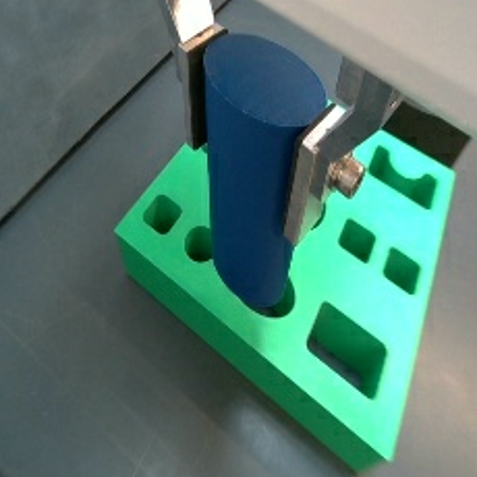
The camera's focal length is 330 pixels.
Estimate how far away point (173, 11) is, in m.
0.133
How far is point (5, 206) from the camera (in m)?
0.314
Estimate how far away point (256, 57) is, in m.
0.139
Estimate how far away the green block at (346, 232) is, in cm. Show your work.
True size ≈ 24.3 cm
Edges: (234, 364), (416, 151)
Apparent size = sqrt((416 - 234)^2 + (364 - 151)^2) = 280 px
Depth = focal length * true size / apparent size = 330 * 24.3 / 280 = 28.6 cm
